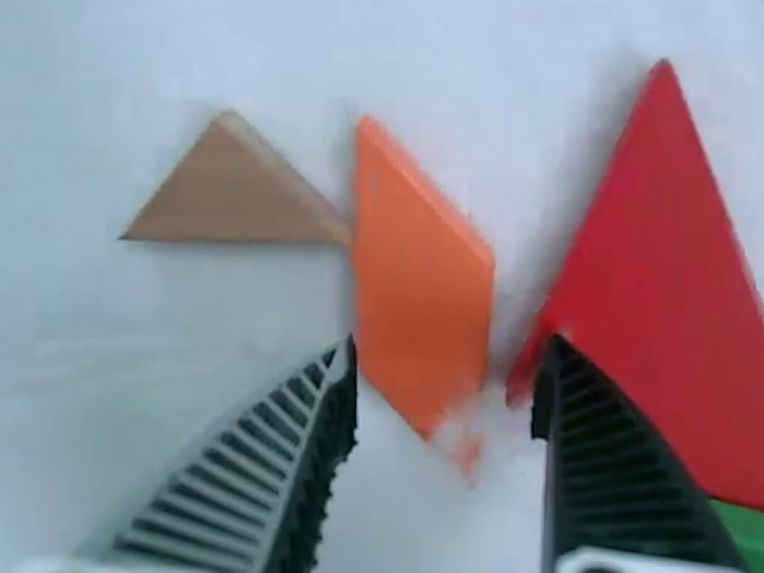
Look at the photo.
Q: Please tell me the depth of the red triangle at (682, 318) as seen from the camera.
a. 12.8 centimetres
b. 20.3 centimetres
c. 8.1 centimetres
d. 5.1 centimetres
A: a. 12.8 centimetres
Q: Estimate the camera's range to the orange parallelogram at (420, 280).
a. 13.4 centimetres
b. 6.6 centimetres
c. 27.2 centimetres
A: a. 13.4 centimetres
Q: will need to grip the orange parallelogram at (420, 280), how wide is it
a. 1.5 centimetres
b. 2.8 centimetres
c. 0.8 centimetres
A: b. 2.8 centimetres
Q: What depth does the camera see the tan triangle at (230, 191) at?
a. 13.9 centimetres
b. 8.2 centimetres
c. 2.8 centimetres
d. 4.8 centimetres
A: a. 13.9 centimetres
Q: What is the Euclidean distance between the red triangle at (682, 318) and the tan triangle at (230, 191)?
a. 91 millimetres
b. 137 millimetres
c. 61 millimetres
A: a. 91 millimetres
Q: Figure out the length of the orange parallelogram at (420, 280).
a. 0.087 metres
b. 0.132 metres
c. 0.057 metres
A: c. 0.057 metres
